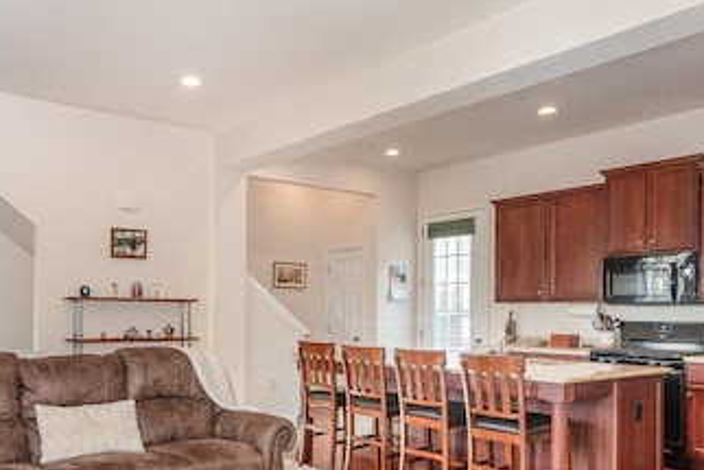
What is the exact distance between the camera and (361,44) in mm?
4375

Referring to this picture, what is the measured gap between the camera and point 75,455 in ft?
10.7

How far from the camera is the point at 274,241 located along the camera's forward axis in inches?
342

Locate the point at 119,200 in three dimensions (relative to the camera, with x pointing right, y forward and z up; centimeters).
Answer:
(-197, 561, 29)

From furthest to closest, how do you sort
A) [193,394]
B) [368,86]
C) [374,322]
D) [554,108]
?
[374,322]
[554,108]
[368,86]
[193,394]

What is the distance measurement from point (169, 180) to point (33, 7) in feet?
8.02

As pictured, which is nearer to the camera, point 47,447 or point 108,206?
point 47,447

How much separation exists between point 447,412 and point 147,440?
5.98 ft

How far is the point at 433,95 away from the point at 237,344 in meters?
2.97

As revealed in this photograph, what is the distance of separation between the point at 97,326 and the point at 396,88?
9.87ft

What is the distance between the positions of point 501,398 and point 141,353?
2156 mm

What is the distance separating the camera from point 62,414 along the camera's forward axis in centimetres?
340

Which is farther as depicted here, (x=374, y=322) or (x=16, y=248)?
(x=374, y=322)

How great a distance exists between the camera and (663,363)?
551cm

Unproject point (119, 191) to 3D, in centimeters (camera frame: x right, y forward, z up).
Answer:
(-197, 563, 37)

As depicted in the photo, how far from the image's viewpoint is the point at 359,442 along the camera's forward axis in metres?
4.81

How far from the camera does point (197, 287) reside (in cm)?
604

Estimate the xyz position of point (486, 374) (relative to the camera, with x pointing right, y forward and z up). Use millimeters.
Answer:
(755, 3982, -815)

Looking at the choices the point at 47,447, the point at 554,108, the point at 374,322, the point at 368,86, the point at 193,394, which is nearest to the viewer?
the point at 47,447

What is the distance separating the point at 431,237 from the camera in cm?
824

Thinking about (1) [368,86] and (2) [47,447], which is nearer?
(2) [47,447]

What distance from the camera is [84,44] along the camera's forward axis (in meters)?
4.19

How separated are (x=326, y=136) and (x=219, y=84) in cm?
88
